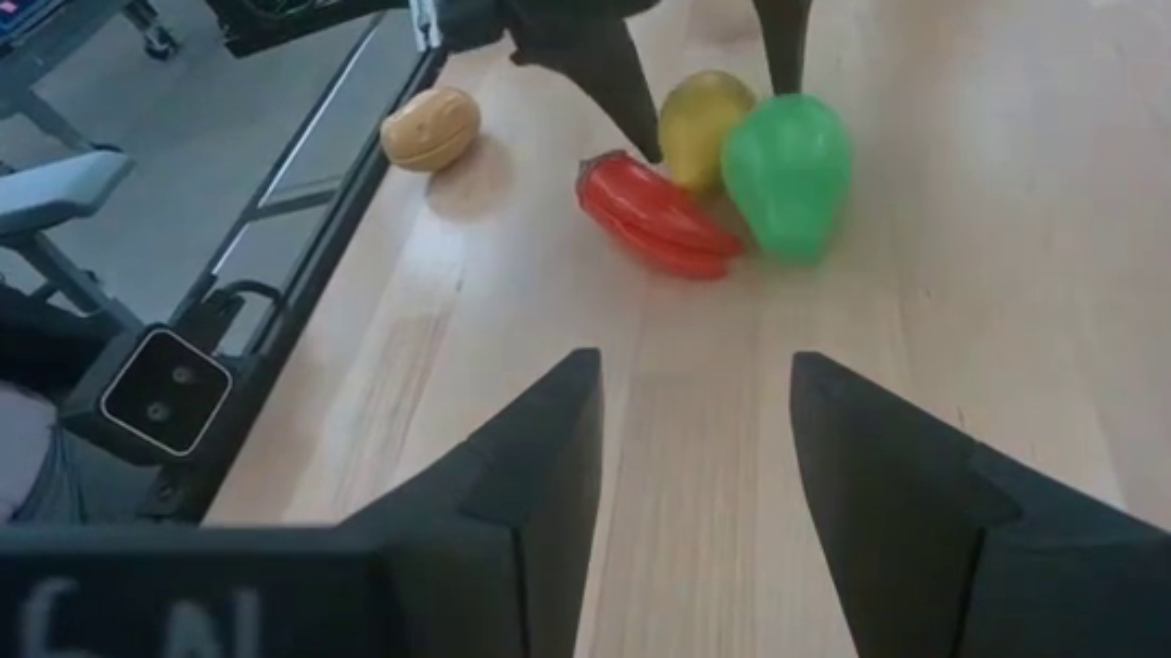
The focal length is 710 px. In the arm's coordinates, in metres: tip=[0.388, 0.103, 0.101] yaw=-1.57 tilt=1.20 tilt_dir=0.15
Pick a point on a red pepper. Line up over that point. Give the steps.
Red pepper: pixel (624, 190)
Spot straight below the gripper: (836, 635)
Gap right in the image ≈ -0.048 m
Gap up in the image ≈ 0.168 m
Image right, in the arm's axes = (cos(yaw), sin(yaw)) = (cos(-1.57), sin(-1.57)) = (0.001, -1.000)
Image up, in the arm's axes = (-sin(yaw), cos(yaw)) = (1.000, 0.001)
Move = gap right × image right + gap up × image up = -0.048 × (0.001, -1.000) + 0.168 × (1.000, 0.001) = (0.168, 0.048) m
New position = tip + move = (0.388, 0.103) + (0.168, 0.048) = (0.556, 0.151) m
Distance to move = √(0.168² + 0.048²) = 0.175 m
Lined up already (within 0.02 m)? 0.175 ≥ 0.02, so no
